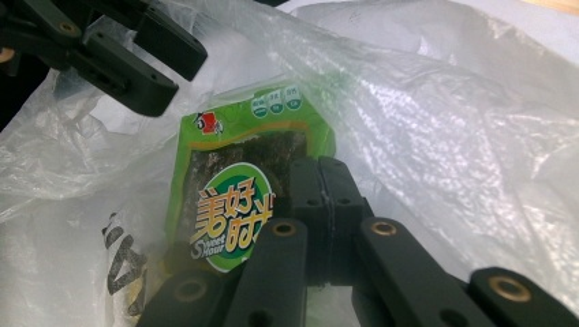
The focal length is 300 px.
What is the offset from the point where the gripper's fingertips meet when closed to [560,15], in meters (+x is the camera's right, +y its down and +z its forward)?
(0.237, -0.141, 0.156)

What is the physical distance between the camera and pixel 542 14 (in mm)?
275

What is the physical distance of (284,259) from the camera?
0.198 feet

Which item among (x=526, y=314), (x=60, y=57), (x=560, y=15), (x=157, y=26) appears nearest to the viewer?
(x=526, y=314)

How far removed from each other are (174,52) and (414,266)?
0.597 feet

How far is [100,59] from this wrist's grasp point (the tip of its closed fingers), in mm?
118

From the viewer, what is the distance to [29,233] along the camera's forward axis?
0.236m

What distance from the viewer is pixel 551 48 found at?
0.247m

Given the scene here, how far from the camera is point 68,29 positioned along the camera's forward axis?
5.34 inches

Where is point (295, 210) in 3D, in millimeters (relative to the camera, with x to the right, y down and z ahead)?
(2, 12, 74)

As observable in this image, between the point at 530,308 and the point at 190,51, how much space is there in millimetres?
195

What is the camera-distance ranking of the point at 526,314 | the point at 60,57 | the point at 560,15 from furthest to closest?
1. the point at 560,15
2. the point at 60,57
3. the point at 526,314

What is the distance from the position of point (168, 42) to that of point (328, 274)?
0.169 m

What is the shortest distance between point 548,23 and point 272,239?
1.120ft

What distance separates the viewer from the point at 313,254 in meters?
0.075

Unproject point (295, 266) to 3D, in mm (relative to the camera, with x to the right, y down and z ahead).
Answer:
(1, 21, 59)

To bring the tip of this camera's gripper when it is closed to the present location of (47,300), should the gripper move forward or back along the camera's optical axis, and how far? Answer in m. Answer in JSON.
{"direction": "forward", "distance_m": 0.094}

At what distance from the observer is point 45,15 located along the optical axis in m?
0.129

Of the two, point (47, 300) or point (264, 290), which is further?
point (47, 300)

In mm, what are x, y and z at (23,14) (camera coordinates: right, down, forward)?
(-115, -65, 128)

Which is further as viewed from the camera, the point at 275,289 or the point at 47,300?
the point at 47,300

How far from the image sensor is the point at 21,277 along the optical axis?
0.715 feet

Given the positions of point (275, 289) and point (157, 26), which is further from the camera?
point (157, 26)

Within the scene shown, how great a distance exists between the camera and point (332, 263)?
7.7 centimetres

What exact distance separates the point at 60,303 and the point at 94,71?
168mm

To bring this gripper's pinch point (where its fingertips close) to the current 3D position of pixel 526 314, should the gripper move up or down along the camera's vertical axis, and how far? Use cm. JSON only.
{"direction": "down", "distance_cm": 1.9}

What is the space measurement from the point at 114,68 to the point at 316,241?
132 mm
